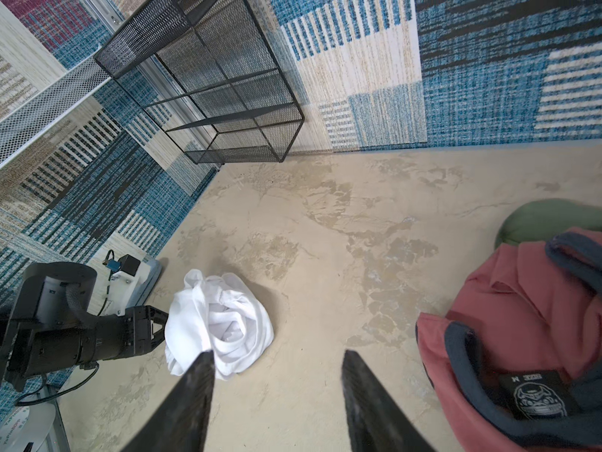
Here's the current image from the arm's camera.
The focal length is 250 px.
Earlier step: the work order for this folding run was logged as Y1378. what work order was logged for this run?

Y1378

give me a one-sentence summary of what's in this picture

Looking down at a beige mottled surface with a crumpled white cloth next to a black robot arm or gripper, a reddish garment with dark trim on the right, a black mesh rack, and blue-and-white patterned fabric around the edges.

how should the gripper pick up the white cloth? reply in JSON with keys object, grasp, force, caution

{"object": "crumpled white cloth", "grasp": "pinch a raised fold from above", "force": "light", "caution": "avoid hitting the black arm right beside it"}

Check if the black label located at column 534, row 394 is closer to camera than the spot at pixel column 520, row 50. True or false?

True

